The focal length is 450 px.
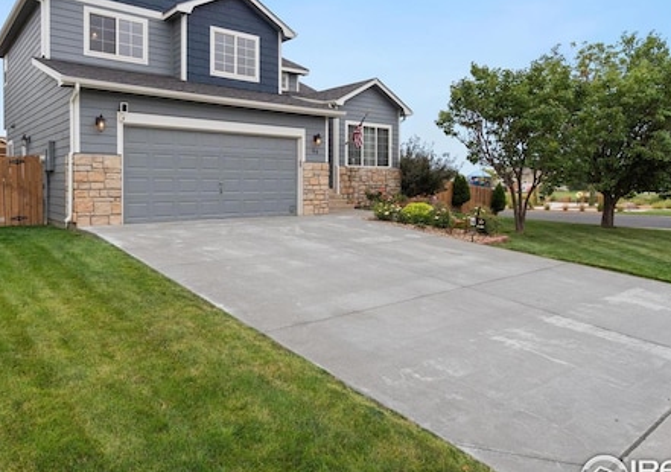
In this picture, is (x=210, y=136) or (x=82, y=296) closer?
(x=82, y=296)

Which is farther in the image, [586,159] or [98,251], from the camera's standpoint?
[586,159]

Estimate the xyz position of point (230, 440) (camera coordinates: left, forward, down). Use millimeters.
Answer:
(582, 2486, 1106)

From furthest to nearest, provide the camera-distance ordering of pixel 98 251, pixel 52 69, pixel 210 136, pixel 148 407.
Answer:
pixel 210 136
pixel 52 69
pixel 98 251
pixel 148 407

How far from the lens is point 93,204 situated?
9035mm

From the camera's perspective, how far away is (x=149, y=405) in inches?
108

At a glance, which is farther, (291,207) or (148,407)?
(291,207)

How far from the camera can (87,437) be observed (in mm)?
2376

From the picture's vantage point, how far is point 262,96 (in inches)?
472

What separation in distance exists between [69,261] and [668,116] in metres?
15.4

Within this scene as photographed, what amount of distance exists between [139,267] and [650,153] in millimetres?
13854

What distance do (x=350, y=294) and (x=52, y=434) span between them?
11.9 ft

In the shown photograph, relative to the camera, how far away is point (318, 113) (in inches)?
500

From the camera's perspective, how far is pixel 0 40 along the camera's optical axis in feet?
42.1

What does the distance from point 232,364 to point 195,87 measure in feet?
30.7

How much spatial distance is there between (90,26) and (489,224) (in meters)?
11.0

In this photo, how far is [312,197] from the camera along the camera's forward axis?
1301cm

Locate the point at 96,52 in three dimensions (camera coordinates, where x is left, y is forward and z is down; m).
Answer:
(6.13, 10.70, -4.70)

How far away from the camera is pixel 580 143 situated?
12522 millimetres

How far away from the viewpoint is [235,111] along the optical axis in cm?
1110

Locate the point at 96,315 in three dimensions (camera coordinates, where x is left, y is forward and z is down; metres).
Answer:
(2.29, 4.14, 0.76)

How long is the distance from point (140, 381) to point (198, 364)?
44cm

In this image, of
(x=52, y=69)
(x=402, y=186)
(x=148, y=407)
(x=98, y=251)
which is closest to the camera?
(x=148, y=407)
